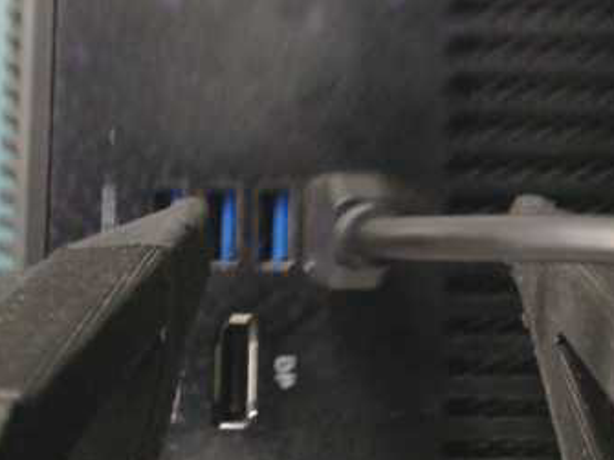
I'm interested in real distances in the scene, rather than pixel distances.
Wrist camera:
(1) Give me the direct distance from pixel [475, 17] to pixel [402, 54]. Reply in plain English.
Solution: approx 1.3 cm
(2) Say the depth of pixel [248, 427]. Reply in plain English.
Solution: Maybe 18.1 cm.
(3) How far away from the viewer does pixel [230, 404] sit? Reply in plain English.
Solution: Close to 18.2 cm.
